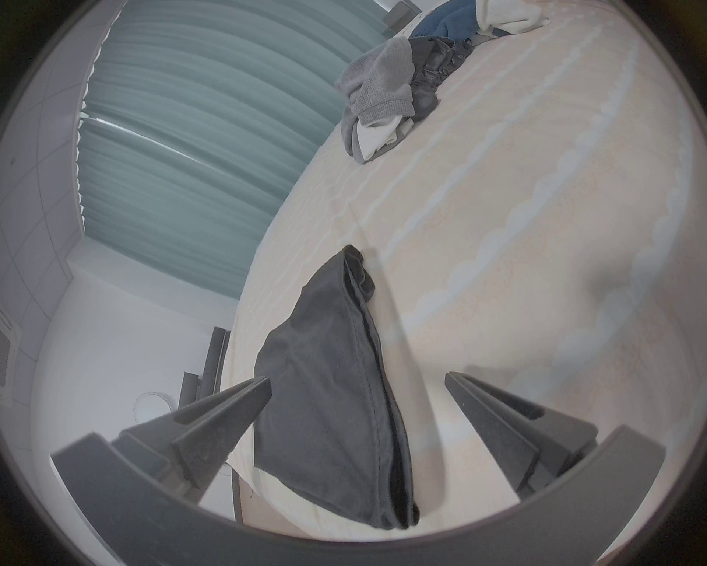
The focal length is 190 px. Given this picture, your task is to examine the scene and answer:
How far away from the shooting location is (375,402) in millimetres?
118

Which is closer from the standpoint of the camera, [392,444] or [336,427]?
[392,444]

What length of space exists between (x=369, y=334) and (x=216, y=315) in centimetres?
269.7

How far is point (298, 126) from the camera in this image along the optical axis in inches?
43.88

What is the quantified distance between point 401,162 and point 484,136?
0.372 feet

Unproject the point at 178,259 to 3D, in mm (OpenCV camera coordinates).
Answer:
(-2030, -281, 1732)

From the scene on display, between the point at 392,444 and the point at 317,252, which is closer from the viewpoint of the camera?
the point at 392,444

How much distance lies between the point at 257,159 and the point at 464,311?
1705mm

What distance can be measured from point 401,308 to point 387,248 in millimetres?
67

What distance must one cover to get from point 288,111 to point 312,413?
5.387 feet

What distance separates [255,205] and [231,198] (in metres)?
0.227

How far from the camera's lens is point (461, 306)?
0.110m

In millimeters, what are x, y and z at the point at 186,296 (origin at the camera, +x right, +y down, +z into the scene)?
(-2126, 162, 1962)

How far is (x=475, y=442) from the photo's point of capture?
7.1 centimetres

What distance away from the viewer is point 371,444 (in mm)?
110

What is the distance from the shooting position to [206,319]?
202.6cm

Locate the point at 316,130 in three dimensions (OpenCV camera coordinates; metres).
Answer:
(-0.270, -1.123, 1.164)

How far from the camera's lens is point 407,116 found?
0.211 m

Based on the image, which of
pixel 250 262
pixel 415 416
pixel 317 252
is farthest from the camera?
pixel 250 262

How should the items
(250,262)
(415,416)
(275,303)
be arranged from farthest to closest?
(250,262), (275,303), (415,416)

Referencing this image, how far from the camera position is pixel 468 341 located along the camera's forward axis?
3.86 inches

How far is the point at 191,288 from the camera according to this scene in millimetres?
2052

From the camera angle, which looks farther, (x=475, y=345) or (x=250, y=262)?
(x=250, y=262)
